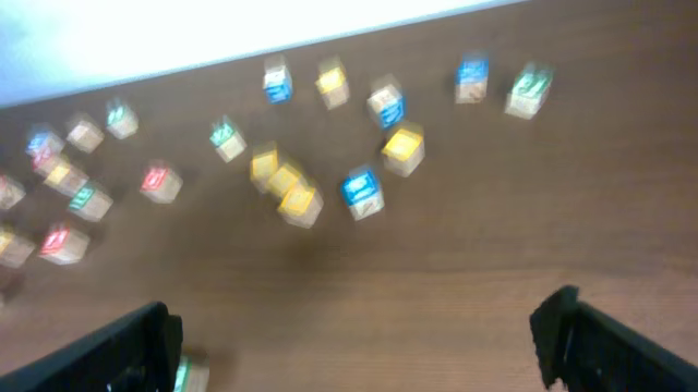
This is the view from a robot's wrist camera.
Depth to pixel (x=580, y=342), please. 0.082 m
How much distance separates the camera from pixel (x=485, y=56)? 0.464 m
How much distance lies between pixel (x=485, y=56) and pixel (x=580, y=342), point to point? 0.458 m
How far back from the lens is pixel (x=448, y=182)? 0.375 m
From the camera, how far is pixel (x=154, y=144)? 0.535 m
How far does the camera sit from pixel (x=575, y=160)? 0.353 m
